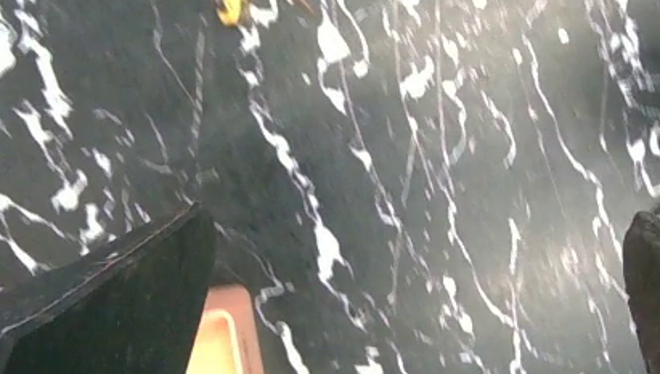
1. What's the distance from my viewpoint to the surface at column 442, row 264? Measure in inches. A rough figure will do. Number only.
15
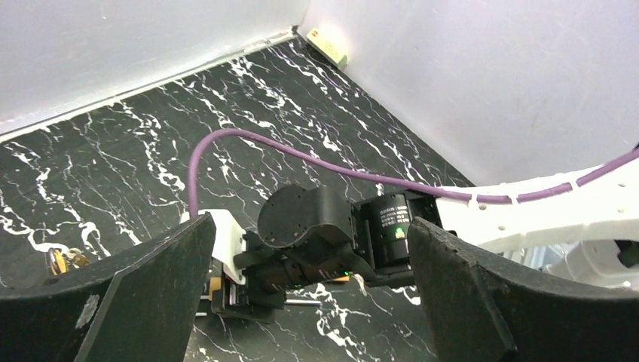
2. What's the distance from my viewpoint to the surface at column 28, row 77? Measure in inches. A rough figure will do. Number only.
17
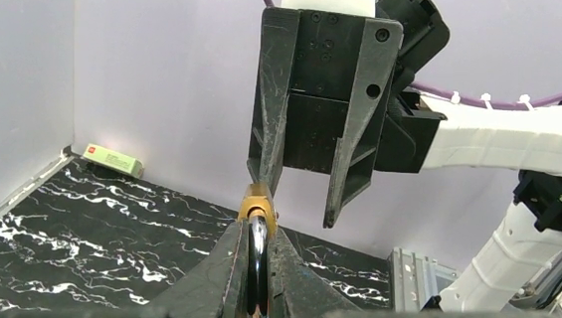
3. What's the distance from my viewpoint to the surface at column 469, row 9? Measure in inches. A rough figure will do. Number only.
27
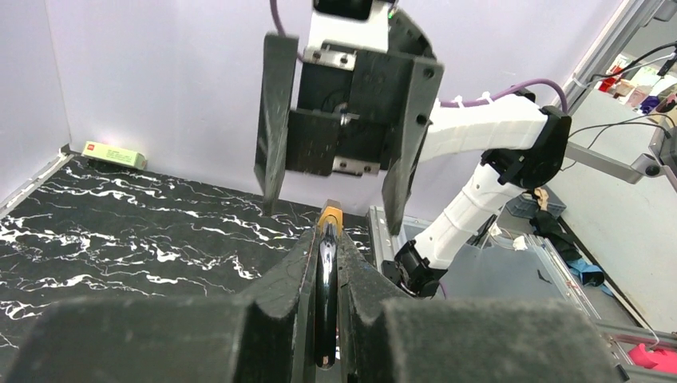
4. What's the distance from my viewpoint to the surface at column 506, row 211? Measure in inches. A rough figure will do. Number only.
103
